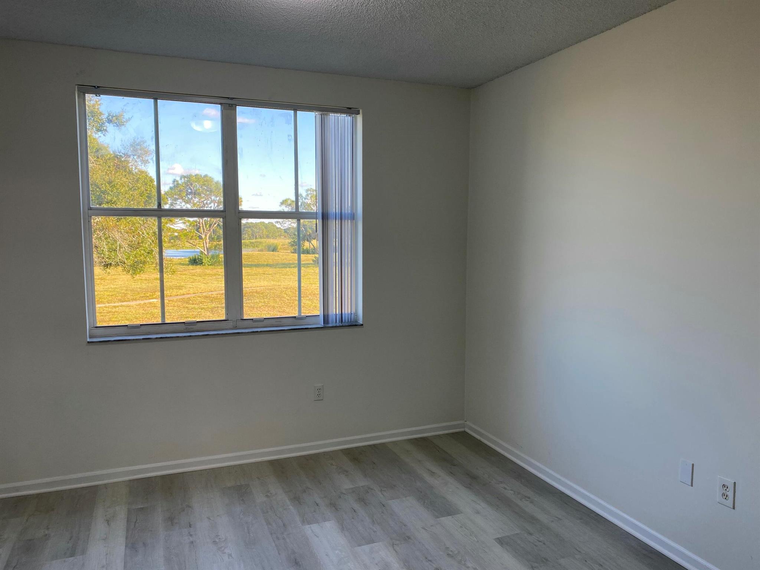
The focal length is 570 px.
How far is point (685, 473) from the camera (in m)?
2.773
